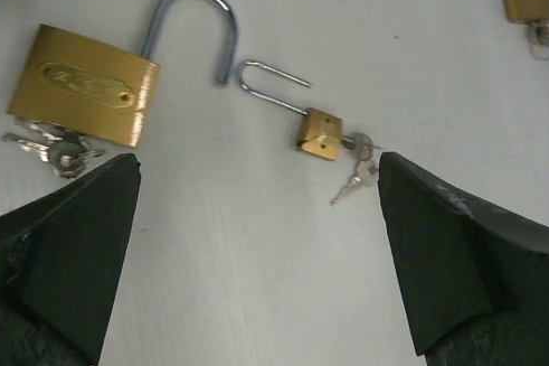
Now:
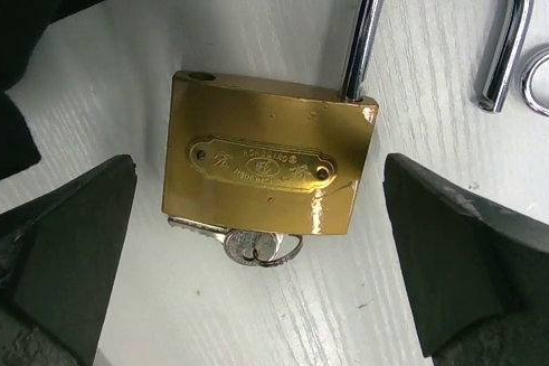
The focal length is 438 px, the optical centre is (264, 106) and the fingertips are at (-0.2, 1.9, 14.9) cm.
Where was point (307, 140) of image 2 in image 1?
[118, 74]
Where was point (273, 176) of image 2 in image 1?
[93, 91]
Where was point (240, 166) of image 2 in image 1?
[73, 81]
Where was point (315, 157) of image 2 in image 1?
[121, 85]
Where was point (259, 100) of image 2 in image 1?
[93, 43]
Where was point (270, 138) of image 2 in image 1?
[95, 67]
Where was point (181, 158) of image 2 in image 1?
[33, 72]
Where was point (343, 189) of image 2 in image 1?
[137, 112]
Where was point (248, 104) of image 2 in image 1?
[85, 45]
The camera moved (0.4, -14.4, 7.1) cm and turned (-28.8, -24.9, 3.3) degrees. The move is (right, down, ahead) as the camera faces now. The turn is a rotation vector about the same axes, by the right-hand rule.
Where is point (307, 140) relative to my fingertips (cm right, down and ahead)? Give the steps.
Same point in image 1: (118, 74)
Lens distortion: small
With the camera's turn undone = (118, 74) rotated by (28.8, 24.9, -3.3) degrees = (301, -168)
Parallax in y = -168 - 140 = -308 px
Pixels from centre = -168 - 106 = -274 px
Depth = (focal length * move down - pixels from centre * move ahead) / parallax = (438 * (-14.4) - (-274) * 7.1) / (-308) = (-6307.2 - (-1945.4)) / (-308) = -4361.8 / (-308) = 14.2 cm
Right of the camera = (x - centre x) * depth / focal length = (307 - 264) * 14.2 / 438 = 1.4 cm
Down from the camera = (y - centre y) * depth / focal length = (140 - 106) * 14.2 / 438 = 1.1 cm
From the fingertips = (right, down, depth) - fingertips = (1.4, 1.1, 14.2) - (-0.2, 1.9, 14.9) = (1.6, -0.8, -0.7) cm
If I closed now, would that point be between the fingertips? maybe
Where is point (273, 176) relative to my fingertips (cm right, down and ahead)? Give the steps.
Same point in image 1: (93, 91)
Lens distortion: small
With the camera's turn undone = (93, 91) rotated by (28.8, 24.9, -3.3) degrees = (278, -142)
Parallax in y = -142 - 176 = -318 px
Pixels from centre = -142 - 106 = -248 px
Depth = (focal length * move down - pixels from centre * move ahead) / parallax = (438 * (-14.4) - (-248) * 7.1) / (-318) = (-6307.2 - (-1760.8)) / (-318) = -4546.4 / (-318) = 14.3 cm
Right of the camera = (x - centre x) * depth / focal length = (273 - 264) * 14.3 / 438 = 0.3 cm
Down from the camera = (y - centre y) * depth / focal length = (176 - 106) * 14.3 / 438 = 2.3 cm
From the fingertips = (right, down, depth) - fingertips = (0.3, 2.3, 14.3) - (-0.2, 1.9, 14.9) = (0.5, 0.4, -0.6) cm
If I closed now, would that point be between the fingertips? yes
